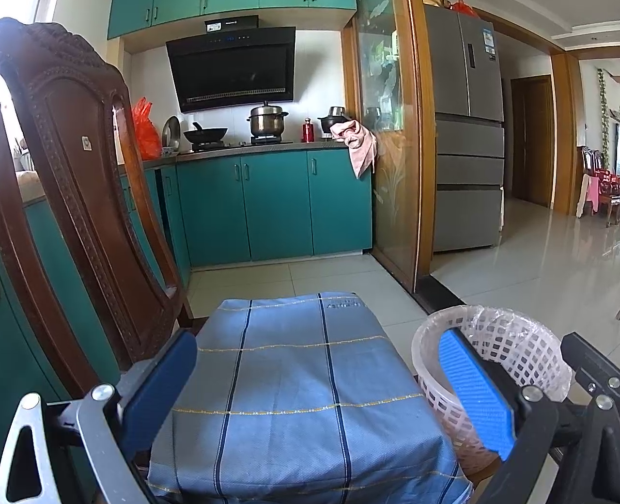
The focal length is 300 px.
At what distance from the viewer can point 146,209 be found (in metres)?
0.528

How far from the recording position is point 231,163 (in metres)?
1.748

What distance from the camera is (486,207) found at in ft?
6.365

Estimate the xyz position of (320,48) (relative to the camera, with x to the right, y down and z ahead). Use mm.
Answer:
(80, -1667, 2037)

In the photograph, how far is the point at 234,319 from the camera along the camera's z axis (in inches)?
24.94

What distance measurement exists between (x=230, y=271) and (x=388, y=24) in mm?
1832

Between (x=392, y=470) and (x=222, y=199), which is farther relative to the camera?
(x=222, y=199)

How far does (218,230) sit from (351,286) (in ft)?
3.001

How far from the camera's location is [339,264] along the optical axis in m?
1.983

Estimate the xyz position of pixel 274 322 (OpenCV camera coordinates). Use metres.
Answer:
(-0.075, 0.149, 0.613)

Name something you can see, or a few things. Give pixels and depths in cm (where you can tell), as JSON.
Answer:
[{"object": "glass sliding door", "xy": [387, 120]}, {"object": "fridge", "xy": [467, 130], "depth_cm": 171.8}, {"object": "blue checked cloth", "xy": [300, 396], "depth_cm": 41.4}, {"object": "basket", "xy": [513, 353], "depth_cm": 45.9}]

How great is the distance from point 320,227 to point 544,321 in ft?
4.914

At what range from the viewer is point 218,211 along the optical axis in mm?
1833

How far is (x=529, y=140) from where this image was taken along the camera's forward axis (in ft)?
11.711

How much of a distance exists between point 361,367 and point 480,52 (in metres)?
2.257

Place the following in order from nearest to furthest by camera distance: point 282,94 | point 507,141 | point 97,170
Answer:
1. point 97,170
2. point 282,94
3. point 507,141

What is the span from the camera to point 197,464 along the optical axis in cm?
29.2

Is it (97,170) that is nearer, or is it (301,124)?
(97,170)
